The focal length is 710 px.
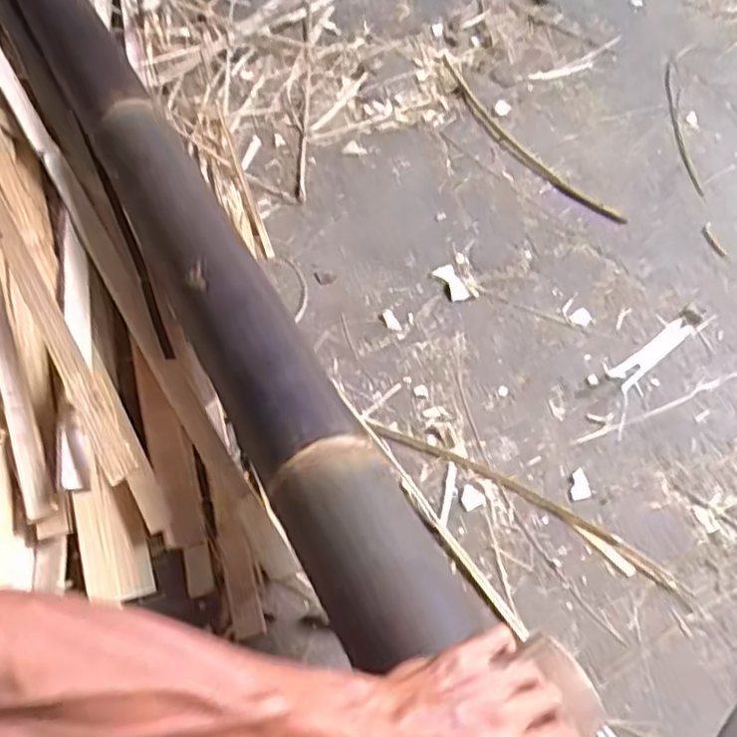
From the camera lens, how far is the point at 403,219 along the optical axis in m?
0.854

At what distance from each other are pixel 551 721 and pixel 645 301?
515 millimetres

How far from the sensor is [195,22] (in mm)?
1147

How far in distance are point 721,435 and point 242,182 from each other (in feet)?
1.983

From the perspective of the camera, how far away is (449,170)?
36.09 inches

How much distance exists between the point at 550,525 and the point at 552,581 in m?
0.050

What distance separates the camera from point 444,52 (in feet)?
3.603

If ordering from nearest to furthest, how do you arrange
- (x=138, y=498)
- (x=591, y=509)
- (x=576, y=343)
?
(x=138, y=498), (x=591, y=509), (x=576, y=343)

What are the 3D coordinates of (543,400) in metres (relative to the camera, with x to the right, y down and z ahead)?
(0.176, 0.033, 0.719)

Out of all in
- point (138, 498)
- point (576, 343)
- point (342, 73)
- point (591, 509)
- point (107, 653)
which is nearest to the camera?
point (107, 653)

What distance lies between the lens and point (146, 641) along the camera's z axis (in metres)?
0.311

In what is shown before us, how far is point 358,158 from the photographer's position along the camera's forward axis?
36.33 inches

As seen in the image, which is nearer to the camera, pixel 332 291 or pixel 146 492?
pixel 146 492

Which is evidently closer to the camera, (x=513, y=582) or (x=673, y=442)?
(x=513, y=582)

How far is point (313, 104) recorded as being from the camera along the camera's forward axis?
1014mm

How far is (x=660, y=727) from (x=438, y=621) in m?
0.246

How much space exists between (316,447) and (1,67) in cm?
78.3

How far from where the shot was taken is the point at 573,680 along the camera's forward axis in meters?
0.508

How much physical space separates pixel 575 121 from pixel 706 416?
0.474 metres

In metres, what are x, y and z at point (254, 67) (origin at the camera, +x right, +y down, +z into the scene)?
(-0.166, -0.440, 1.042)

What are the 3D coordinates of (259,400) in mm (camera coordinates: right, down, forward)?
(-85, 25, 554)

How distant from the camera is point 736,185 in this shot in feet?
2.948

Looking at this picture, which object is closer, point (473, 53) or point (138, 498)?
point (138, 498)
